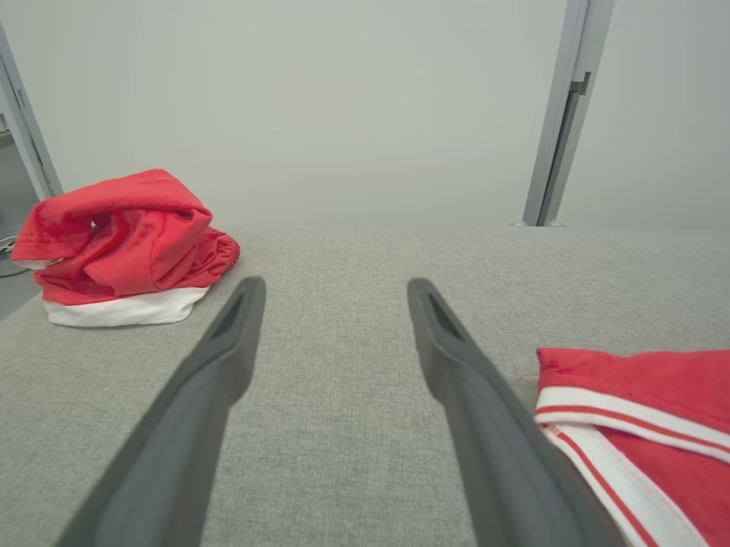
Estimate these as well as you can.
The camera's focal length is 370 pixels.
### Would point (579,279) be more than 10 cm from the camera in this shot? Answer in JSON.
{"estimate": true}

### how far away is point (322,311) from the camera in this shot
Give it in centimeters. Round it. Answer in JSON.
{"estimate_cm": 29}

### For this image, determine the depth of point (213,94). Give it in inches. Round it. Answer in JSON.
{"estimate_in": 25}

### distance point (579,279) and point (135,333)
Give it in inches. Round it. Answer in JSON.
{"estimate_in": 14}

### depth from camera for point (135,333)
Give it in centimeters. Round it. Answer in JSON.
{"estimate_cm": 28}

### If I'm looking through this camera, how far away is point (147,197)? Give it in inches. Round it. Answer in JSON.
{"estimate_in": 11}

